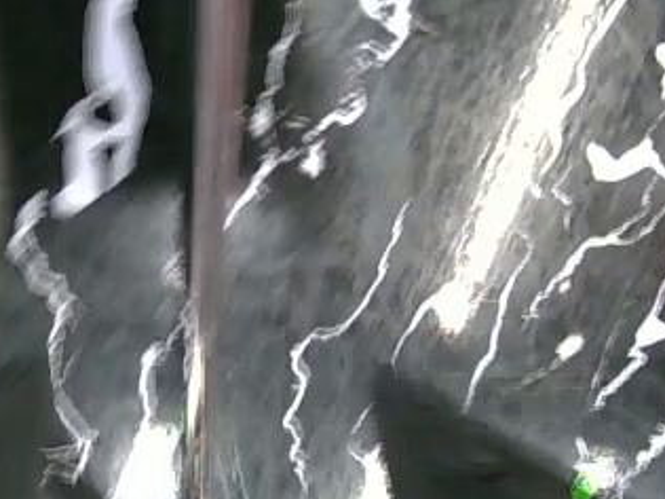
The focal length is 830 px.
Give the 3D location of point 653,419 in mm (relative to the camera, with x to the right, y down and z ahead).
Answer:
(83, 45, 226)

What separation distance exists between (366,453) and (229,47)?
10.9 centimetres

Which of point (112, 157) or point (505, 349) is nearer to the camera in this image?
point (112, 157)

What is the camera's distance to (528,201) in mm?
182

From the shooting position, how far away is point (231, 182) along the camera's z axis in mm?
163

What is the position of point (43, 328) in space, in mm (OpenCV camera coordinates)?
(-61, 17, 168)

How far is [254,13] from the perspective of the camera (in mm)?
147

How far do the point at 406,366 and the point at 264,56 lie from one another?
0.08 m

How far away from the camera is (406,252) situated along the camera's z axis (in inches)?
7.13

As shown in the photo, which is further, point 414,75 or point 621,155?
point 621,155

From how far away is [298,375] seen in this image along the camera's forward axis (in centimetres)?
19.1

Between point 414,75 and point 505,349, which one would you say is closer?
point 414,75

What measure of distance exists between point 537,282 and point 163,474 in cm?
9.9

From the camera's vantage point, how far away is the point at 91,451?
187 mm

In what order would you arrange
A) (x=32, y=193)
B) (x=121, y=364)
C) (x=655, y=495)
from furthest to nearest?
(x=655, y=495) → (x=121, y=364) → (x=32, y=193)

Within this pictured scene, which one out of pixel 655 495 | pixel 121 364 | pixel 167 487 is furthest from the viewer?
pixel 655 495

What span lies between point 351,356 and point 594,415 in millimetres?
72

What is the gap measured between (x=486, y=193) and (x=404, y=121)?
0.086ft

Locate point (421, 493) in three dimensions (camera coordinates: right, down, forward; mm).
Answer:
(12, 35, 120)

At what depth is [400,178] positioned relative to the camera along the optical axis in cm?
17.2

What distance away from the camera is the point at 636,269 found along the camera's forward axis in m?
0.20

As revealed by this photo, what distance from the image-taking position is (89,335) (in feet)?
0.56
